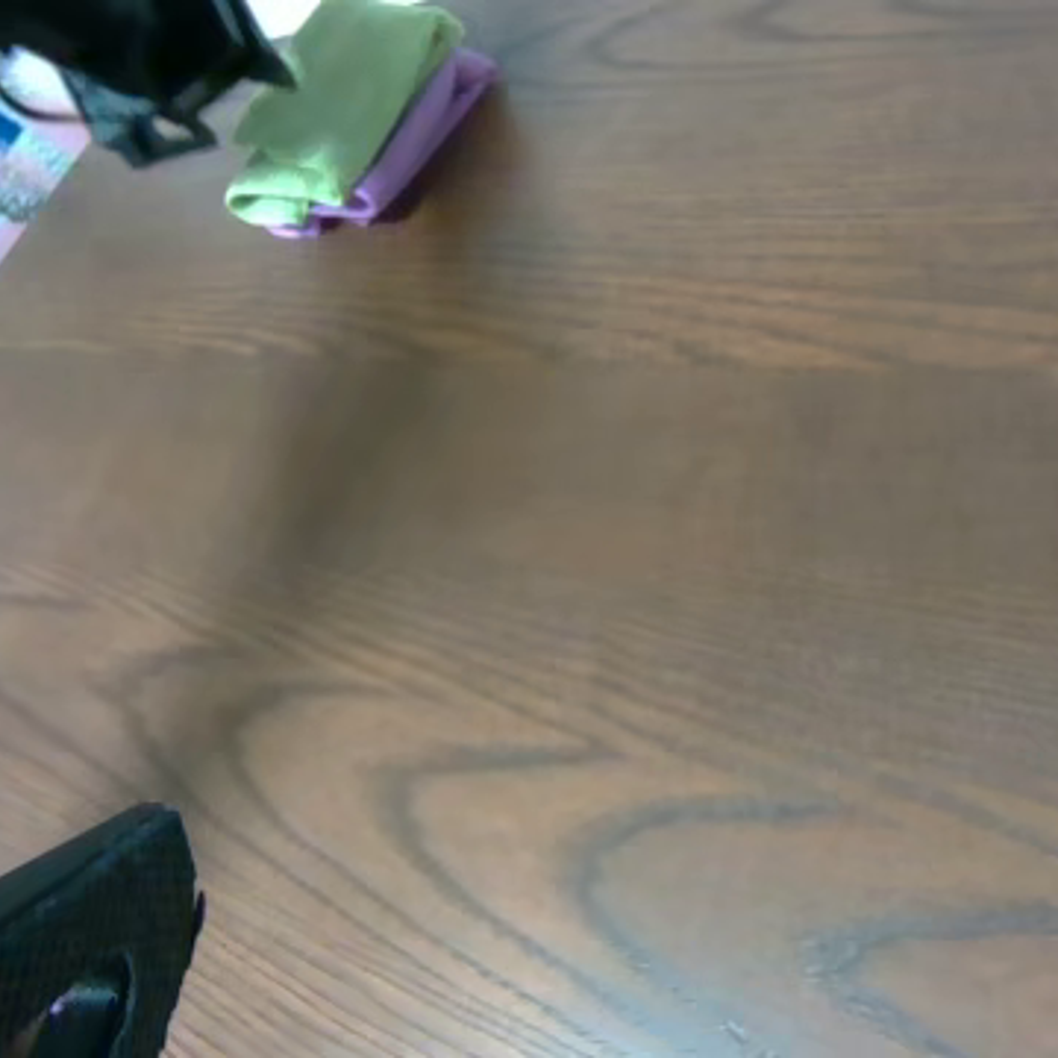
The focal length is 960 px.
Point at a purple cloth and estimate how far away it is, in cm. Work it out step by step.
Pixel: (462, 77)
Opposite edges: (310, 236), (490, 63)
Size in the image = √((490 − 310)² + (236 − 63)²) = 250 px
Physical size ≈ 16.9 cm
Distance from the camera = focal length × physical size / size in the image = 960 × 16.9 / 250 = 64.9 cm
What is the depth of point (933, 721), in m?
0.315
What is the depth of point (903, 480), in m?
0.364
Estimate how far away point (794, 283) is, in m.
0.435
